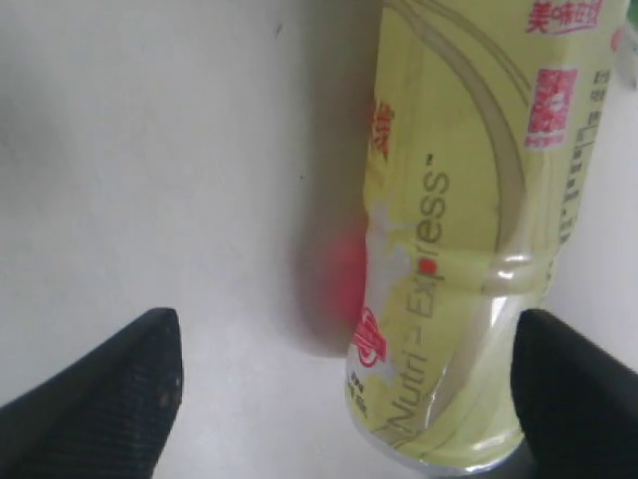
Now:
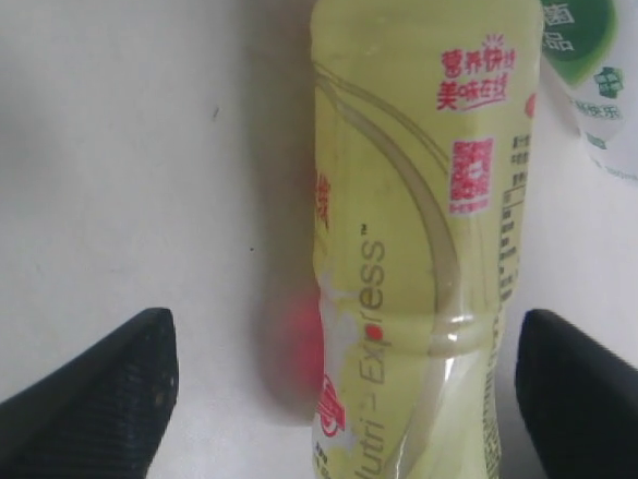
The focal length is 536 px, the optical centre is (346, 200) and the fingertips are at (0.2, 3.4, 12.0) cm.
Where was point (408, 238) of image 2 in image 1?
[475, 171]
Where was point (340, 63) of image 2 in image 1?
out of view
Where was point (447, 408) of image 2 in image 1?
[492, 347]
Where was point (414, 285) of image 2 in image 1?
[477, 220]
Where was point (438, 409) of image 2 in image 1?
[484, 347]
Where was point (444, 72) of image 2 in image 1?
out of view
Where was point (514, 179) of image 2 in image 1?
[589, 117]
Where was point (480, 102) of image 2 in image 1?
[572, 27]
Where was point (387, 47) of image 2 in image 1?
out of view
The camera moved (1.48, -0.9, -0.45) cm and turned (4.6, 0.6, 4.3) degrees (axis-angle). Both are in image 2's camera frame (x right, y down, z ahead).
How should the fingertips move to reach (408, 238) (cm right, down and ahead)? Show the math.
Match in image 1: (475, 171)
Lens distortion: small
With the camera's turn undone = (475, 171) rotated by (-4.6, -0.6, -4.3) degrees = (468, 205)
Shift in x = 468 - 408 = 60 px
Pixels from centre = 468 - 346 = 122 px
Depth = (focal length × move right - pixels from centre × move ahead) / shift = (536 × 1.48 - 122 × (-0.45)) / 60 = (793.28 - (-54.9)) / 60 = 848.18 / 60 = 14.1 cm
Right of the camera = (x - centre x) × depth / focal length = (408 - 346) × 14.1 / 536 = 1.6 cm
Down from the camera = (y - centre y) × depth / focal length = (238 - 200) × 14.1 / 536 = 1.0 cm
From the fingertips = (right, down, depth) - fingertips = (1.6, 1.0, 14.1) - (0.2, 3.4, 12.0) = (1.4, -2.4, 2.1) cm
Between the fingers? no
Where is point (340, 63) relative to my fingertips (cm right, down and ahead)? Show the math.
Match in image 1: out of view, so can't triangulate
Depth ≈ 14.0 cm
Right of the camera = (x - centre x) × depth / focal length = (340 - 346) × 14.0 / 536 = -0.2 cm
Down from the camera = (y - centre y) × depth / focal length = (63 - 200) × 14.0 / 536 = -3.6 cm
From the fingertips = (right, down, depth) - fingertips = (-0.2, -3.6, 14.0) - (0.2, 3.4, 12.0) = (-0.4, -7.0, 2.0) cm
Between the fingers? no
